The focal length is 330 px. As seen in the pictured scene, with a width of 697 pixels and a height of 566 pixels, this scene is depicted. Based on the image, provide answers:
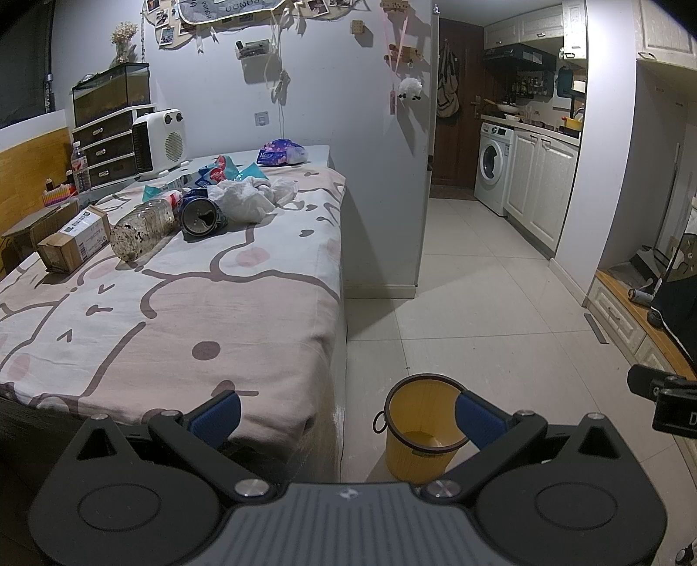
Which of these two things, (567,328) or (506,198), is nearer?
(567,328)

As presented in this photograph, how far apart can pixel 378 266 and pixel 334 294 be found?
1221 millimetres

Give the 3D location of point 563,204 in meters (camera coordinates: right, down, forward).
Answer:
(1.411, -0.743, 1.691)

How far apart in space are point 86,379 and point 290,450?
193 mm

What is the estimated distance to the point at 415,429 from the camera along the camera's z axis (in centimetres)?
98.7

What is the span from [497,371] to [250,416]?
1.25 metres

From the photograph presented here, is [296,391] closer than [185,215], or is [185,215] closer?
[296,391]

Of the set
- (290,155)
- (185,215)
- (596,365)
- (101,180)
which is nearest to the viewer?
(185,215)

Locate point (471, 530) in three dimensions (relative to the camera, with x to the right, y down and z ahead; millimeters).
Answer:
(23, 39, 47)

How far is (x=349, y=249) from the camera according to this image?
1458 millimetres

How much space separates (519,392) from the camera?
44.56 inches

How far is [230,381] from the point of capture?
0.22m

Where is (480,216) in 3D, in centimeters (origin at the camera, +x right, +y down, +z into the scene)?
(117.6, -89.7, 261.4)

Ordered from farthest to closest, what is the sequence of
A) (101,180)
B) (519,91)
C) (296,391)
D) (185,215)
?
1. (519,91)
2. (101,180)
3. (185,215)
4. (296,391)

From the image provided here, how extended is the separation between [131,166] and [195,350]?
3.768ft

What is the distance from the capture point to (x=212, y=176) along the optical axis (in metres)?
0.57

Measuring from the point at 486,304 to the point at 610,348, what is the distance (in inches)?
29.37

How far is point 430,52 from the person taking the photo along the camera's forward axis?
0.91m

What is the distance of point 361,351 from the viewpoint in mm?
1327

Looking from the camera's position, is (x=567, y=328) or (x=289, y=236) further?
(x=567, y=328)

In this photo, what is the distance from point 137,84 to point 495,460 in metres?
1.48

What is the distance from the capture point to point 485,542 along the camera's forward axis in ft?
0.14

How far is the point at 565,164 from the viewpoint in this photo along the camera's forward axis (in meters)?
1.56
